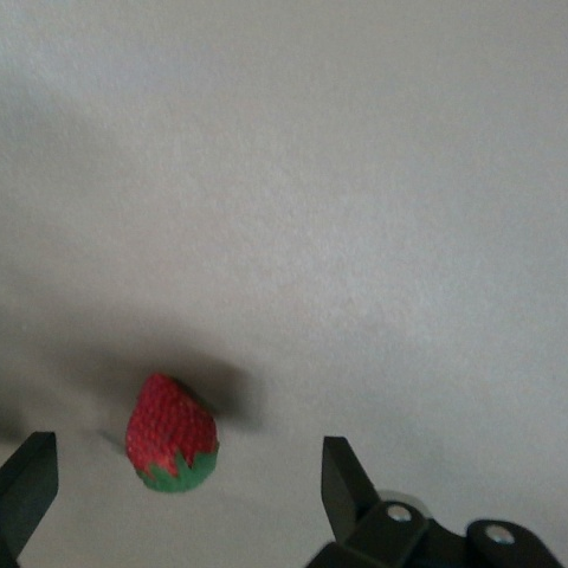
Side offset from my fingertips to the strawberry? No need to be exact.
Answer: 5 mm to the left
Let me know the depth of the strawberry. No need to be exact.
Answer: about 145 mm
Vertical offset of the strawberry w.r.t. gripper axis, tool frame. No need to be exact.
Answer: 18 mm up
